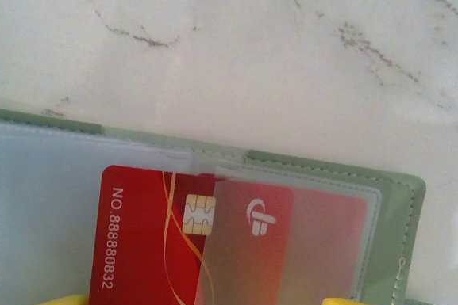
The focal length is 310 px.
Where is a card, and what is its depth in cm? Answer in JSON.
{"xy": [155, 288], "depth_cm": 8.2}
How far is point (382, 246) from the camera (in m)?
0.103
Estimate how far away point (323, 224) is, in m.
0.095
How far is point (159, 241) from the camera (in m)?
0.081
